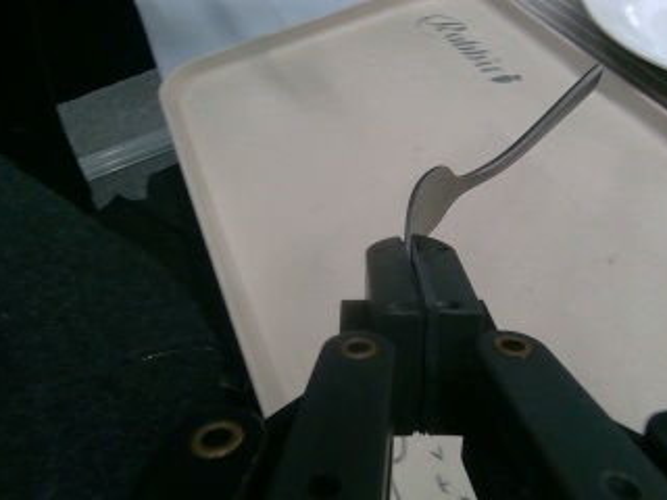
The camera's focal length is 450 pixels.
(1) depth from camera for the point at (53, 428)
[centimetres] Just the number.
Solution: 22
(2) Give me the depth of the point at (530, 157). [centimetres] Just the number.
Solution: 26
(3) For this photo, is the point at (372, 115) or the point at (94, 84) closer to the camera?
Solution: point at (372, 115)
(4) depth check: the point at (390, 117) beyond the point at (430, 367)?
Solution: yes
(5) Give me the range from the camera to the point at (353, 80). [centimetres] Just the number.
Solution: 32
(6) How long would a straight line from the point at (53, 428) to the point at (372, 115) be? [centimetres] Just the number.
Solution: 24
